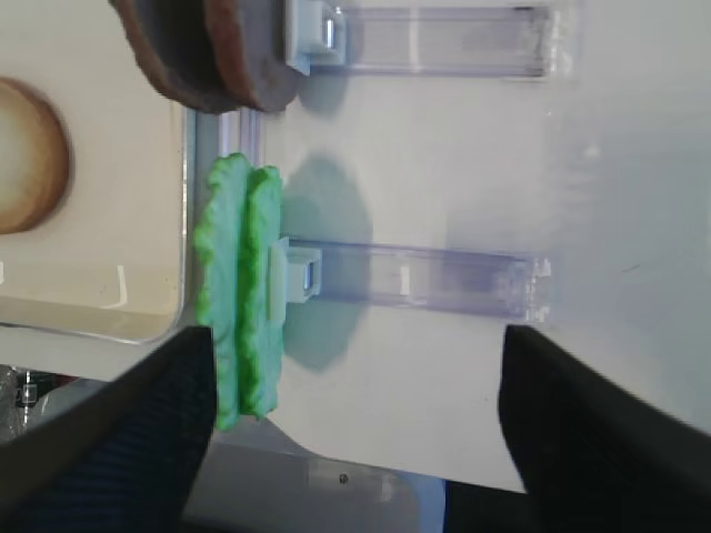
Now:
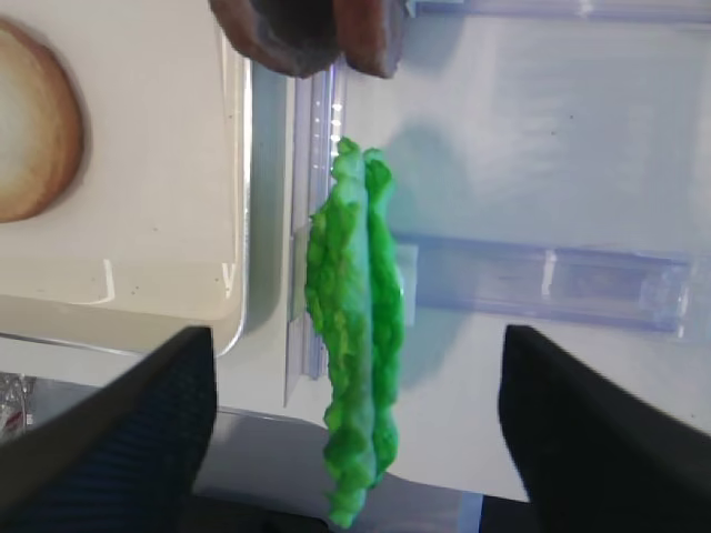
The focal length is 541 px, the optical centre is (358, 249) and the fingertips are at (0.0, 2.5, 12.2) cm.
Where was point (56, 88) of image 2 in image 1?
[49, 131]
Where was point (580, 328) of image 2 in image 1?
[455, 316]
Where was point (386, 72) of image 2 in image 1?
[264, 107]
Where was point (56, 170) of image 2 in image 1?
[44, 191]
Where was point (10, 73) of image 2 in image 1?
[16, 119]
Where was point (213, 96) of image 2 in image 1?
[164, 136]
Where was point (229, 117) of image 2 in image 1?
[177, 152]
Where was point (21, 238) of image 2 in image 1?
[16, 248]
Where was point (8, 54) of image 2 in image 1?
[14, 106]
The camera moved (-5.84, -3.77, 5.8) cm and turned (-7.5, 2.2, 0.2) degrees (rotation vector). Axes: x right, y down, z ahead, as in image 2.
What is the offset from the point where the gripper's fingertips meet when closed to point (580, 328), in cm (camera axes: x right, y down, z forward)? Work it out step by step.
In image 1: (455, 316)
Lens distortion: small
Without the rotation = (455, 316) rotated by (7.5, -2.2, -0.2) degrees = (433, 244)
Shift in x = 433 − 580 = -147 px
Pixels from centre = 433 − 358 = 75 px
Depth = (focal length × move right − pixels from centre × move ahead) ÷ shift = (541 × (-5.84) − 75 × 5.8) ÷ (-147) = (-3159.44 − 435) ÷ (-147) = -3594.44 ÷ (-147) = 24.5 cm
Right of the camera = (x − centre x) × depth ÷ focal length = (580 − 358) × 24.5 ÷ 541 = 10.1 cm
Down from the camera = (y − centre y) × depth ÷ focal length = (328 − 249) × 24.5 ÷ 541 = 3.6 cm
Offset = (right, down, depth) − fingertips = (10.1, 3.6, 24.5) − (0.0, 2.5, 12.2) = (10.1, 1.1, 12.3) cm
If I closed now, would that point be between the fingertips? no
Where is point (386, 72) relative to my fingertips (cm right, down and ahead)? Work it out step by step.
In image 1: (264, 107)
Lens distortion: small
Without the rotation = (264, 107) rotated by (7.5, -2.2, -0.2) degrees = (237, 27)
Shift in x = 237 − 386 = -149 px
Pixels from centre = 237 − 358 = -121 px
Depth = (focal length × move right − pixels from centre × move ahead) ÷ shift = (541 × (-5.84) − (-121) × 5.8) ÷ (-149) = (-3159.44 − (-701.8)) ÷ (-149) = -2457.64 ÷ (-149) = 16.5 cm
Right of the camera = (x − centre x) × depth ÷ focal length = (386 − 358) × 16.5 ÷ 541 = 0.9 cm
Down from the camera = (y − centre y) × depth ÷ focal length = (72 − 249) × 16.5 ÷ 541 = -5.4 cm
Offset = (right, down, depth) − fingertips = (0.9, -5.4, 16.5) − (0.0, 2.5, 12.2) = (0.9, -7.9, 4.3) cm
If I closed now, would that point be between the fingertips? no
